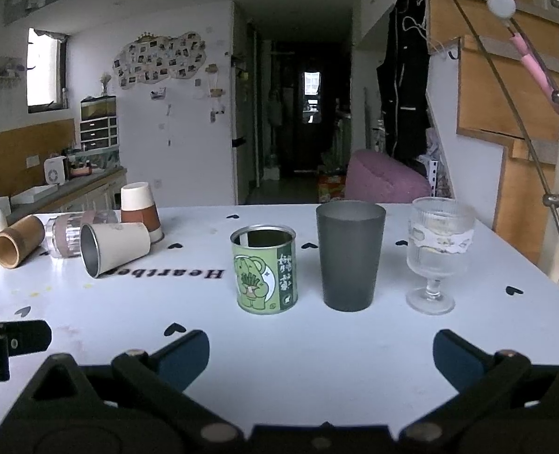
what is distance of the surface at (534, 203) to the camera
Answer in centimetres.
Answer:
roughly 54.7cm
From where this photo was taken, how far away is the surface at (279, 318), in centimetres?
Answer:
roughly 37.0cm
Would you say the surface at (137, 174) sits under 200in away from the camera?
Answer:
yes
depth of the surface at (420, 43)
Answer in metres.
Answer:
roughly 0.919m
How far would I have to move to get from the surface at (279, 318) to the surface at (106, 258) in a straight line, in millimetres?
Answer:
roughly 275mm
